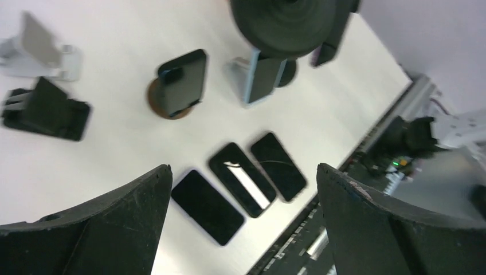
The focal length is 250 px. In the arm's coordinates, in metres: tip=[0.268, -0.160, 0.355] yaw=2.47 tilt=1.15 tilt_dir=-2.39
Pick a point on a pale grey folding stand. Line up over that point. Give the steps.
Pale grey folding stand: pixel (32, 58)
Spot straight below the gripper: (191, 191)
Gap right in the picture ≈ -0.245 m
Gap up in the picture ≈ 0.188 m
Picture right, in the arm's axes = (cos(yaw), sin(yaw)) = (cos(2.47), sin(2.47)) = (-0.783, 0.622)
Picture up, in the arm's axes = (-sin(yaw), cos(yaw)) = (-0.622, -0.783)
Move = gap right × picture right + gap up × picture up = -0.245 × (-0.783, 0.622) + 0.188 × (-0.622, -0.783) = (0.075, -0.300) m
New position = tip + move = (0.268, -0.160) + (0.075, -0.300) = (0.343, -0.460) m
Distance to move = √(0.075² + (-0.300)²) = 0.309 m
Lined up before moving (within 0.02 m)? 0.309 ≥ 0.02, so no
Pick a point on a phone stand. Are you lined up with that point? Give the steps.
Phone stand: pixel (41, 112)
Spot straight below the gripper: (191, 191)
Gap right in the picture ≈ -0.221 m
Gap up in the picture ≈ 0.106 m
Picture right, in the arm's axes = (cos(yaw), sin(yaw)) = (cos(2.47), sin(2.47)) = (-0.783, 0.622)
Picture up, in the arm's axes = (-sin(yaw), cos(yaw)) = (-0.622, -0.783)
Move = gap right × picture right + gap up × picture up = -0.221 × (-0.783, 0.622) + 0.106 × (-0.622, -0.783) = (0.107, -0.220) m
New position = tip + move = (0.268, -0.160) + (0.107, -0.220) = (0.375, -0.380) m
Distance to move = √(0.107² + (-0.220)²) = 0.245 m
Lined up (within 0.02 m)? 0.245 ≥ 0.02, so no
